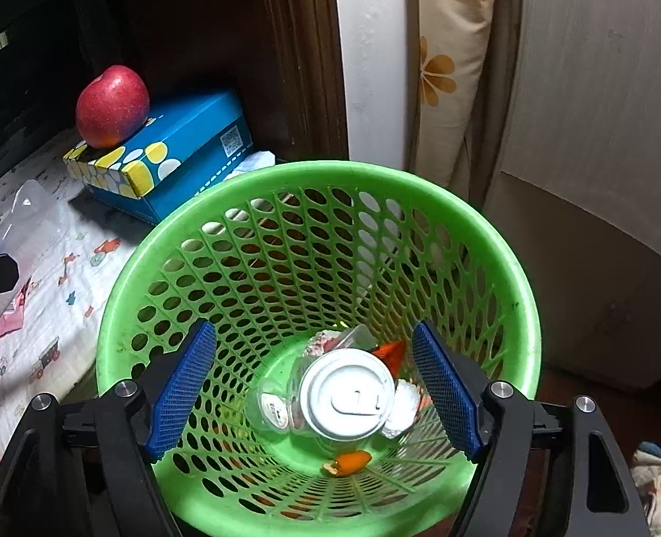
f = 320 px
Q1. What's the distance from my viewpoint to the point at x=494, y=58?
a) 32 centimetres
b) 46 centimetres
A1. b) 46 centimetres

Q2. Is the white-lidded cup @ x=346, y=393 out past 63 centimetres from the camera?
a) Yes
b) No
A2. b) No

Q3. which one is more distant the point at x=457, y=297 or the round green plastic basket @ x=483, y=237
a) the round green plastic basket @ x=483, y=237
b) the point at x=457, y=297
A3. b) the point at x=457, y=297

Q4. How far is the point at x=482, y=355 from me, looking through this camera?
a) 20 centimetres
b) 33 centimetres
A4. a) 20 centimetres

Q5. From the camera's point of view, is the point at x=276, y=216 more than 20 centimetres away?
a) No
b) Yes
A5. b) Yes

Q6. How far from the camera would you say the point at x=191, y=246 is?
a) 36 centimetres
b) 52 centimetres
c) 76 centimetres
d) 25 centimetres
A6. d) 25 centimetres

